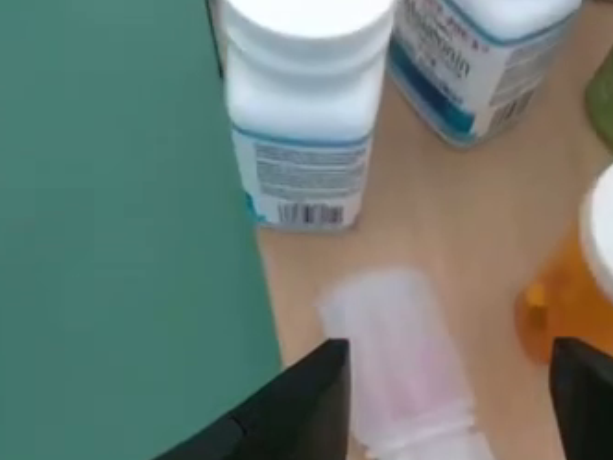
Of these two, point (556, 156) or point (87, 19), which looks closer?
point (556, 156)

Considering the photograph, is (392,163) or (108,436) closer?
(392,163)

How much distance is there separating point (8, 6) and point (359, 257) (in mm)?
345

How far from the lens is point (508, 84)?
6.93 inches

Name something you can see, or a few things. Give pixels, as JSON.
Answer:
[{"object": "clear pale bottle", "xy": [399, 392]}]

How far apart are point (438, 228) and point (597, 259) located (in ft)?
0.251

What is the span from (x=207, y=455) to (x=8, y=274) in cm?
31.9

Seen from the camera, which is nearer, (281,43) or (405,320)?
(281,43)

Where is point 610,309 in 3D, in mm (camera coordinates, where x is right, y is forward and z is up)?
(69, 126, -18)

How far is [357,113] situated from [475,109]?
0.061 metres

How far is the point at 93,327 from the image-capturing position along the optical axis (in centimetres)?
33.4

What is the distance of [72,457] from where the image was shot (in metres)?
0.307

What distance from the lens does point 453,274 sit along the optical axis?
18.9cm

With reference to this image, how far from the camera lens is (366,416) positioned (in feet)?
0.549

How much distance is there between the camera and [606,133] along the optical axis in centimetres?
20.6

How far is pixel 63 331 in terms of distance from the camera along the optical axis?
1.092 feet

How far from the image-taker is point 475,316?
0.602 ft

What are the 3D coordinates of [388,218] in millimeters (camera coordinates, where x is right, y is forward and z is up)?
(28, 198, 4)
